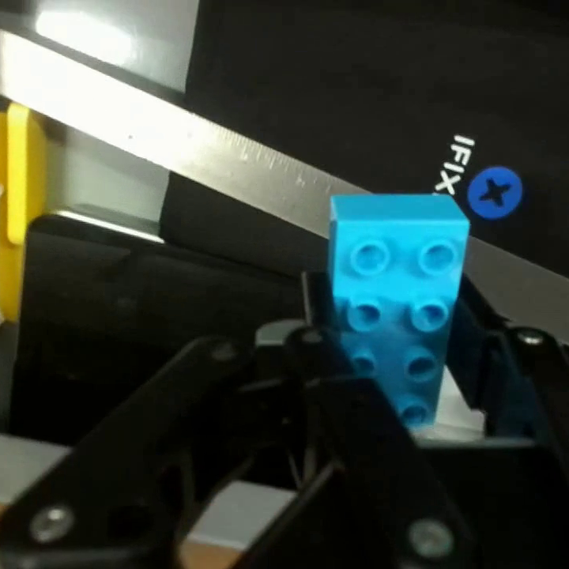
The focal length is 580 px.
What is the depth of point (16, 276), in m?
0.29
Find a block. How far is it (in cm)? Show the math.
Position in the image: (399, 234)
Edge pixels: (335, 308), (451, 312)
Span in pixels = √((451 - 335)² + (312 - 308)²) = 116 px
Real span ≈ 3.1 cm
Depth = focal length × real span / span in pixels = 580 × 3.1 / 116 = 15.5 cm
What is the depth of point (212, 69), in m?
0.24
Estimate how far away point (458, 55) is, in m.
0.22
